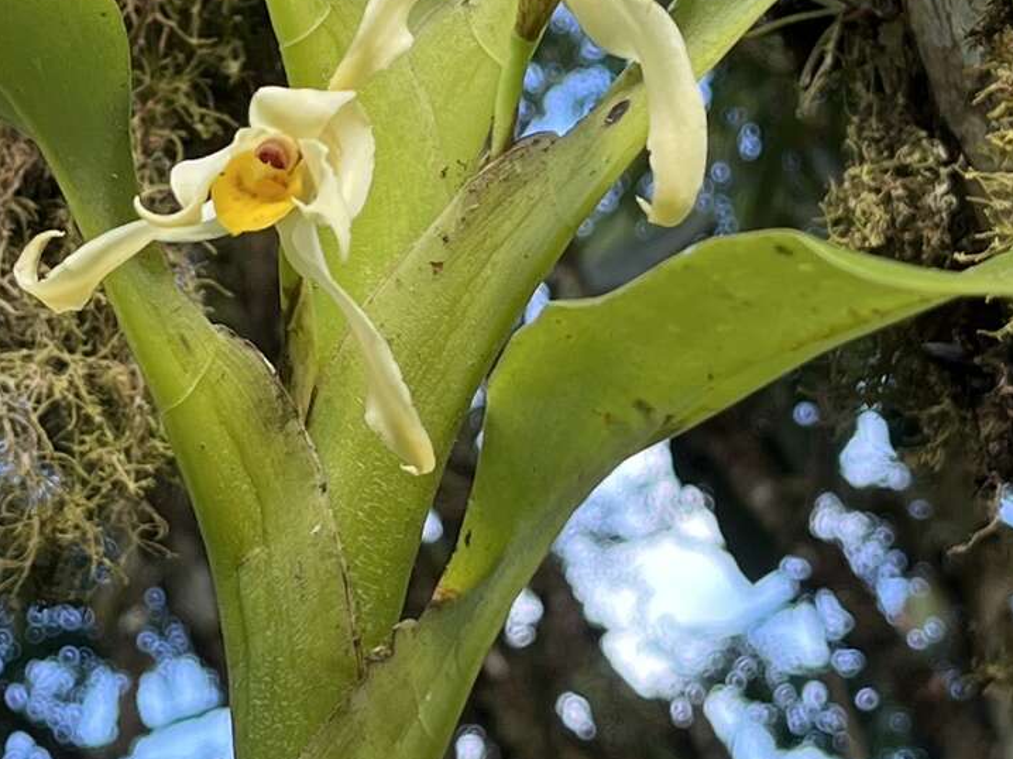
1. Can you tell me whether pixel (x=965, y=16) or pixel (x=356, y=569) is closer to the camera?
Pixel (x=356, y=569).
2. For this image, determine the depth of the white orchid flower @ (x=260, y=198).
Around 271 millimeters.
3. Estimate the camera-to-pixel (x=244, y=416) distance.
Around 298 millimeters.
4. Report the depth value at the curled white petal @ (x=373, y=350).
Around 264 millimeters.
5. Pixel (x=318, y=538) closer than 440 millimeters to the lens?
Yes.
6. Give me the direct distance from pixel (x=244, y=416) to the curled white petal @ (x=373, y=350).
Around 38 millimeters.
